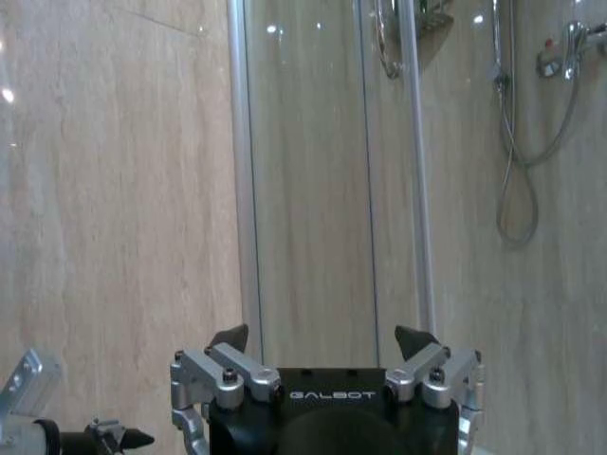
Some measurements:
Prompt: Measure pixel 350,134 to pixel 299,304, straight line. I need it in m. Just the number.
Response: 0.263

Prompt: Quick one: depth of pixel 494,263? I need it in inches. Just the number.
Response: 42.2

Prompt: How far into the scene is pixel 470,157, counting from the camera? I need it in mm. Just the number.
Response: 1138

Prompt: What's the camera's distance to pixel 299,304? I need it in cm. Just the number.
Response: 61.1

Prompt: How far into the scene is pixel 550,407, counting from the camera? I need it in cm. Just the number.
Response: 95.6

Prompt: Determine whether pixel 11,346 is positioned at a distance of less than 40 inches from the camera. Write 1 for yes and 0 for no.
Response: 1

